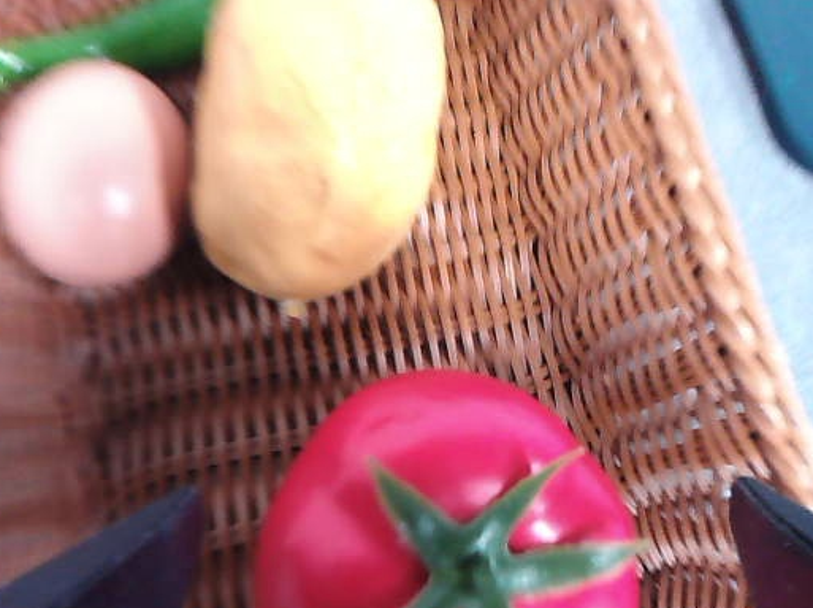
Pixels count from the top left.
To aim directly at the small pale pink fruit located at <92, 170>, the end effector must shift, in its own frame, up.
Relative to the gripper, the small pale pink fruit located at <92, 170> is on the left.
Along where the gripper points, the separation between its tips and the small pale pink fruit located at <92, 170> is 7 cm.
